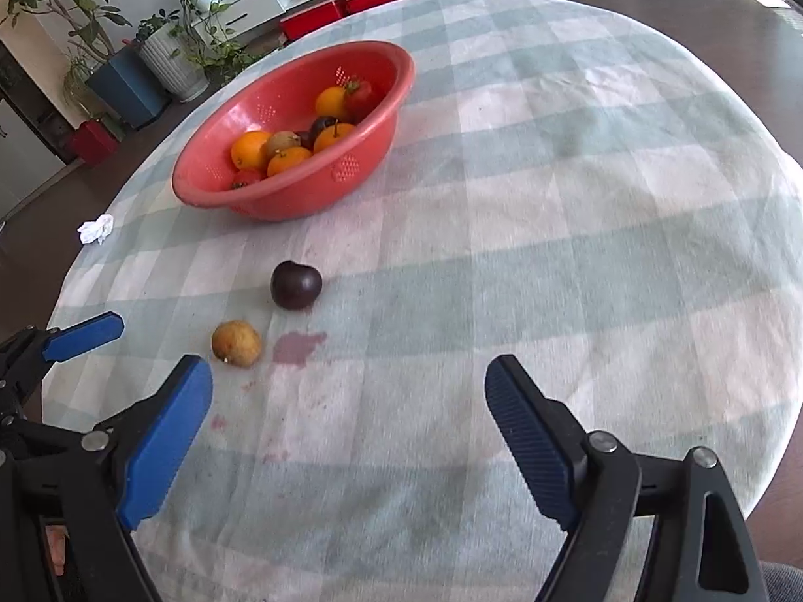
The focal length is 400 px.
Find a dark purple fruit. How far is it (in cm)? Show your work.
Position in the image: (296, 286)
Edges: (271, 280), (319, 293)
Span in pixels = sqrt((319 - 271)**2 + (293 - 280)**2) = 50 px
Actual span ~ 2.9 cm
Distance = focal length * actual span / span in pixels = 400 * 2.9 / 50 = 23.2 cm
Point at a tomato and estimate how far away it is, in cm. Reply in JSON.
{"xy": [362, 100], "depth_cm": 28.8}
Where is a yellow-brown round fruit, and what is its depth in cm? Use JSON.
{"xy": [234, 339], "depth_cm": 20.9}
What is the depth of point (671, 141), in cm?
18.1
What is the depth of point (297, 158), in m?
0.28
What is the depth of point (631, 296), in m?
0.15
